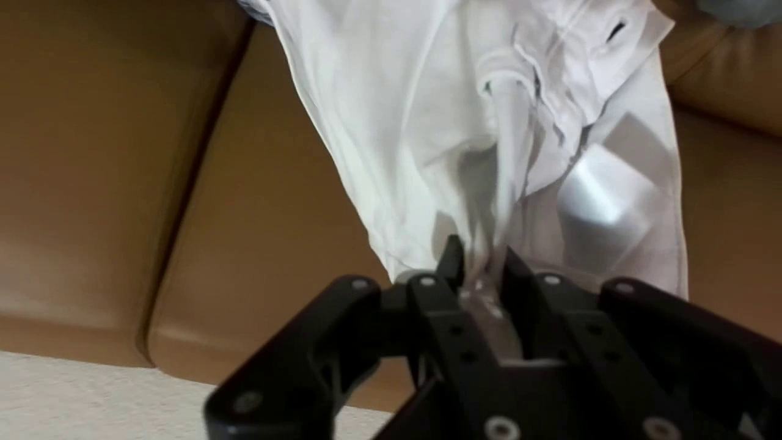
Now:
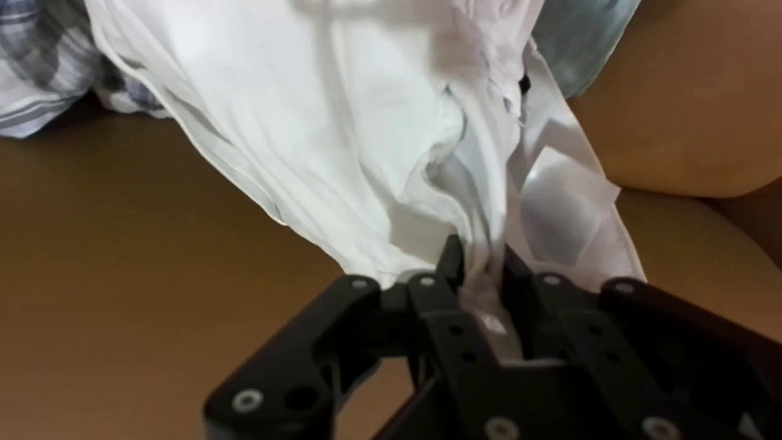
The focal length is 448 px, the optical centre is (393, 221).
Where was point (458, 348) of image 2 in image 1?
on the gripper
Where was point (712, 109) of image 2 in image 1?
out of view
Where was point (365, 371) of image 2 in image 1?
on the gripper
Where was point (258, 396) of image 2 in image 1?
on the gripper
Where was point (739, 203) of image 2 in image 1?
out of view
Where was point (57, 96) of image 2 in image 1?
out of view
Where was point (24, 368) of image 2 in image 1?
[283, 188]
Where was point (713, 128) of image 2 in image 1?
out of view
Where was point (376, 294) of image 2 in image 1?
on the gripper
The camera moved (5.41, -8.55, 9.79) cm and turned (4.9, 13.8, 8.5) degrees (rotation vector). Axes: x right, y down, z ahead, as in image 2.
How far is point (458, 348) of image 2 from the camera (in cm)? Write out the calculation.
In image 1: it moves with the camera, so can't triangulate
Depth by eye ~ 9.3 cm
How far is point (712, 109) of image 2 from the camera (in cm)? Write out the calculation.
In image 1: out of view, so can't triangulate
Depth by eye ~ 58.8 cm
